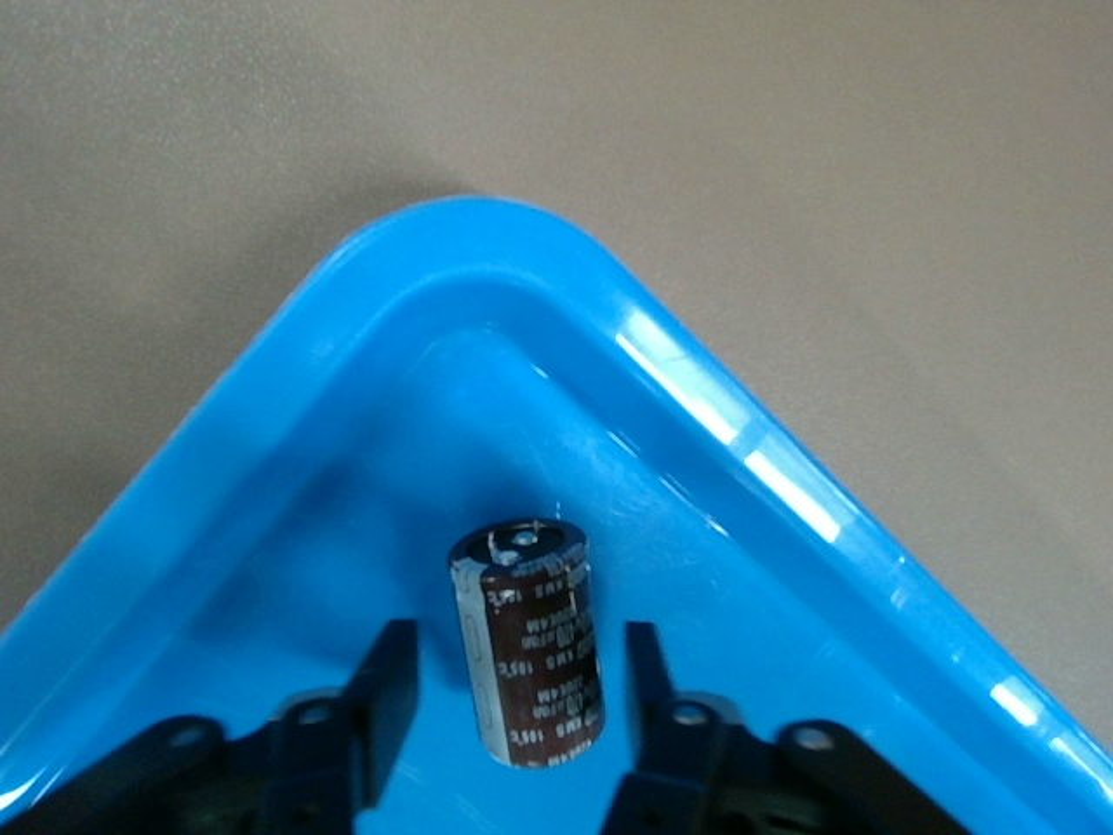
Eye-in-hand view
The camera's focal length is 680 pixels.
Operator: Could you tell me how long the brown capacitor is in the real world?
Robot: I'd say 5.2 cm.
Operator: Any idea how wide the brown capacitor is?
Robot: 2.8 cm
Operator: At what distance from the camera does the brown capacitor appear?
Robot: Its depth is about 13.6 cm.
